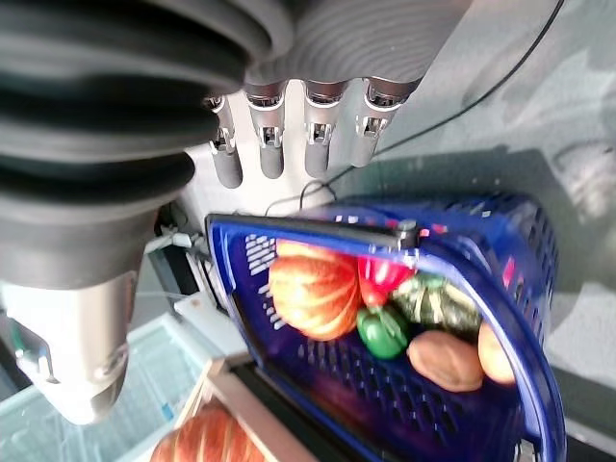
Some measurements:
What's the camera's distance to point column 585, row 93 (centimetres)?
40.7 centimetres
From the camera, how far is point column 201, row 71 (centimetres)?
5.4 centimetres
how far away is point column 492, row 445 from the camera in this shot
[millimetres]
332 millimetres
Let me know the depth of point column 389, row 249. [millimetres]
246 millimetres
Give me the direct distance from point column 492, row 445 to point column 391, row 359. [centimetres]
19.0 centimetres
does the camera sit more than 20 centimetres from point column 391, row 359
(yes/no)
Yes
